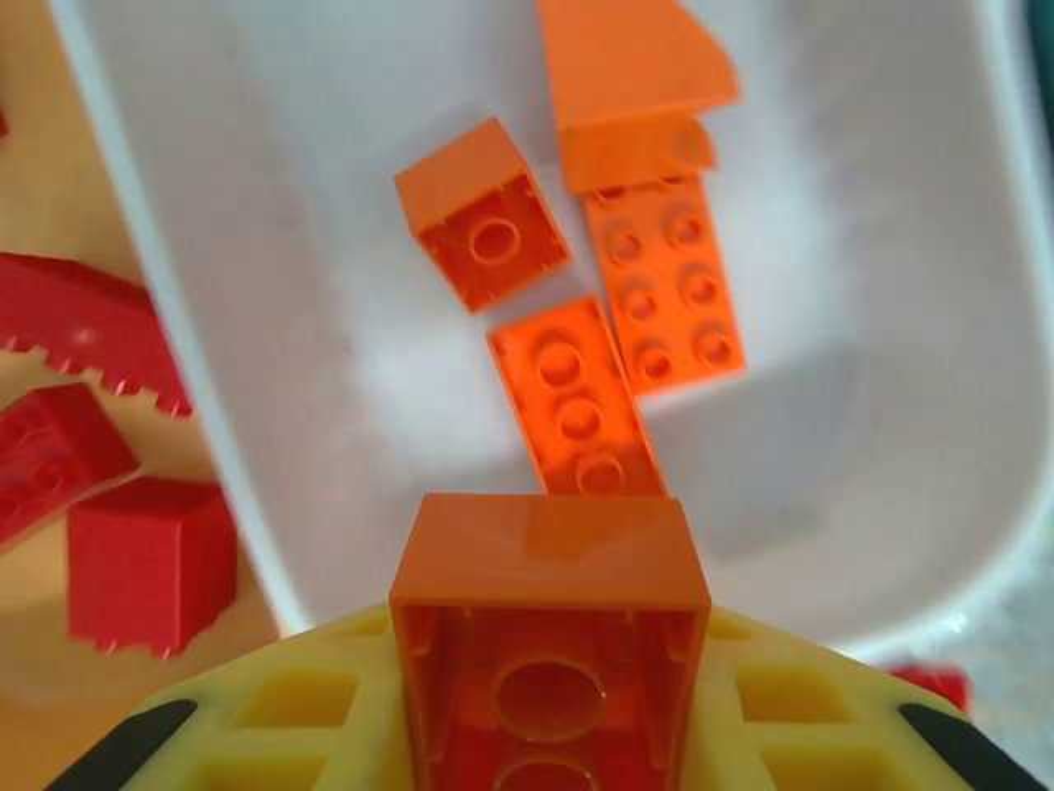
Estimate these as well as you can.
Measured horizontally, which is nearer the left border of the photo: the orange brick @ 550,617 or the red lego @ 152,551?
the red lego
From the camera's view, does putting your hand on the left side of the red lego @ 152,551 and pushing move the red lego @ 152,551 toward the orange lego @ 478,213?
yes
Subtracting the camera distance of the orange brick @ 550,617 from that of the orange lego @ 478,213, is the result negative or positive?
positive
